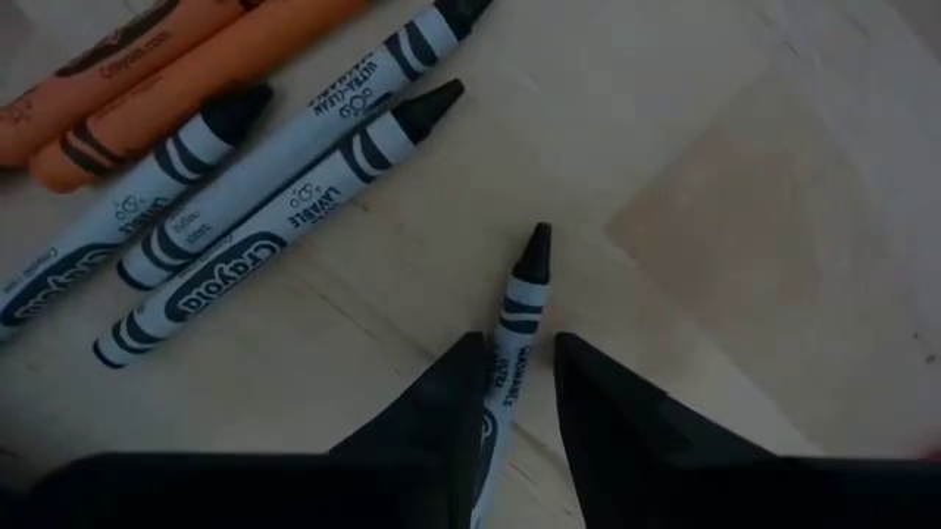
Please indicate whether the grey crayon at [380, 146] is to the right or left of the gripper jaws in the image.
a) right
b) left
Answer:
b
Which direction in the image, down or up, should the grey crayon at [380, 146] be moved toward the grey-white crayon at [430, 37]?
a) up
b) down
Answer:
a
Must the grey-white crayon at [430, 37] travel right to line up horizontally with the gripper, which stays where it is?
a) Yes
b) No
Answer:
a
